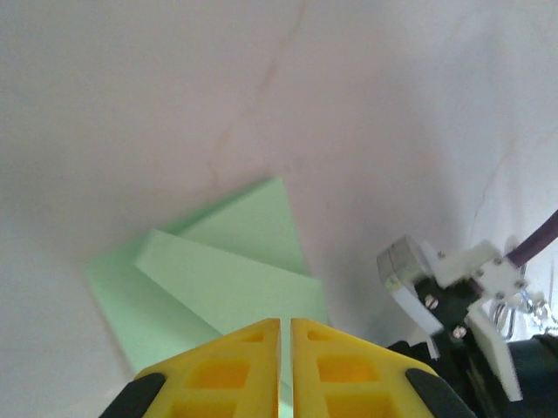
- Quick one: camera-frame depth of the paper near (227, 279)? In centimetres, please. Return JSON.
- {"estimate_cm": 16.8}
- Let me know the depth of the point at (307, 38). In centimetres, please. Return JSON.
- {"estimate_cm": 18.7}
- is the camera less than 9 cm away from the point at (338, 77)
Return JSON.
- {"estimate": false}
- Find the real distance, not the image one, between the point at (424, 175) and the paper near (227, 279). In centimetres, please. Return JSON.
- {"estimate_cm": 18.1}
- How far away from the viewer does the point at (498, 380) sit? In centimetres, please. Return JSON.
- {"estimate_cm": 16.5}
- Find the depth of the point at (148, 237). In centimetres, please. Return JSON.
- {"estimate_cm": 14.4}
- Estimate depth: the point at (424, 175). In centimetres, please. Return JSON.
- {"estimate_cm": 26.8}
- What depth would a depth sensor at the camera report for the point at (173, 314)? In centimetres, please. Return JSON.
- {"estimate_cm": 15.3}
